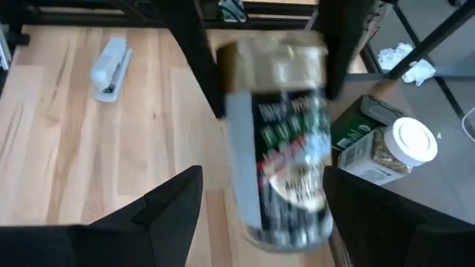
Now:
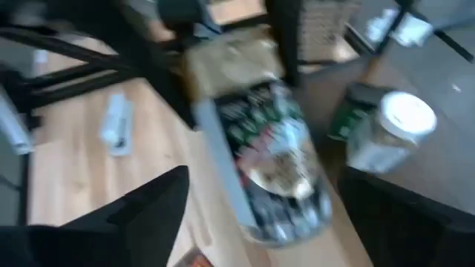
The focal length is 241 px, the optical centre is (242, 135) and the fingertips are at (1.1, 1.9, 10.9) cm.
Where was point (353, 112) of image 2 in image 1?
[359, 126]
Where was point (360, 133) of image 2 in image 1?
[359, 147]
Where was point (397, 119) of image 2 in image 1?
[403, 142]
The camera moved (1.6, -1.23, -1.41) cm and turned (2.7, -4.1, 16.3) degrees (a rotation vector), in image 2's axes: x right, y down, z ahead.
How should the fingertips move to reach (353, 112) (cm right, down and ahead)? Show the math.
Match in image 1: (359, 126)
Lens distortion: small
Without the rotation = (359, 126) rotated by (-2.7, 4.1, -16.3) degrees = (374, 101)
Disparity in x = 374 - 353 = 21 px
Pixels from centre = 374 - 242 = 132 px
Depth = (focal length · move right - pixels from centre · move ahead) / disparity = (241 · 1.6 - 132 · (-1.41)) / 21 = (385.6 - (-186.12)) / 21 = 571.72 / 21 = 27.2 cm
Right of the camera = (x - centre x) · depth / focal length = (353 - 242) · 27.2 / 241 = 12.5 cm
Down from the camera = (y - centre y) · depth / focal length = (112 - 135) · 27.2 / 241 = -2.6 cm
From the fingertips = (right, down, depth) - fingertips = (12.5, -2.6, 27.2) - (1.1, 1.9, 10.9) = (11.4, -4.5, 16.3) cm
If I closed now, would that point be between the fingertips? no
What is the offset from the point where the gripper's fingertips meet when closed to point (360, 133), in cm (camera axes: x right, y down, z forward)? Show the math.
Match in image 1: (359, 147)
Lens distortion: small
Without the rotation = (359, 147) rotated by (-2.7, 4.1, -16.3) degrees = (381, 122)
Disparity in x = 381 - 360 = 21 px
Pixels from centre = 381 - 242 = 139 px
Depth = (focal length · move right - pixels from centre · move ahead) / disparity = (241 · 1.6 - 139 · (-1.41)) / 21 = (385.6 - (-195.99)) / 21 = 581.59 / 21 = 27.7 cm
Right of the camera = (x - centre x) · depth / focal length = (360 - 242) · 27.7 / 241 = 13.6 cm
Down from the camera = (y - centre y) · depth / focal length = (133 - 135) · 27.7 / 241 = -0.2 cm
From the fingertips = (right, down, depth) - fingertips = (13.6, -0.2, 27.7) - (1.1, 1.9, 10.9) = (12.5, -2.1, 16.8) cm
If I closed now, would that point be between the fingertips? no
